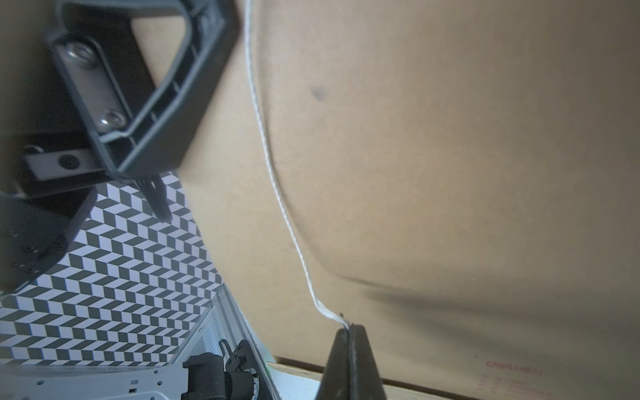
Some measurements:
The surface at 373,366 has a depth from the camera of 0.071 meters.
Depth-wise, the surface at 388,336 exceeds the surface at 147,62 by 0.058 meters.
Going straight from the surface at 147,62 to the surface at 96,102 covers 0.021 meters.
